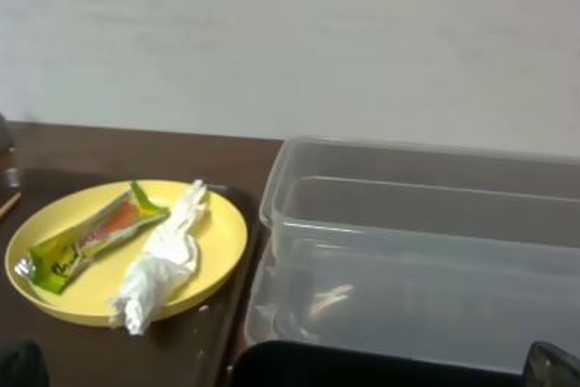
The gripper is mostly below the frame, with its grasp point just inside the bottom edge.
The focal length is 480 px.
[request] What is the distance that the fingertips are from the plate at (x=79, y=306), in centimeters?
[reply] I estimate 28.4 centimeters.
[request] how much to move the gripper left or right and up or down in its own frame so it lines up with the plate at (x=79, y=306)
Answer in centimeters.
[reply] Move 14.2 centimeters left and 13.4 centimeters down.
